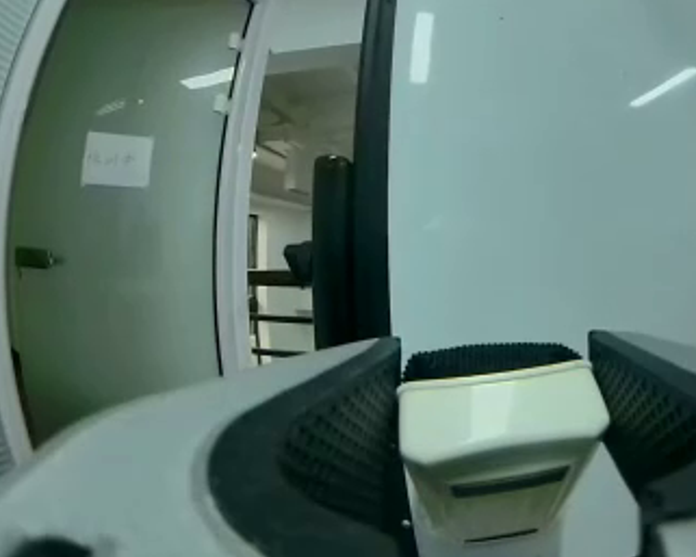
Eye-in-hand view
* **pixel of the eraser:** (495, 467)
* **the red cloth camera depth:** Red cloth not visible.
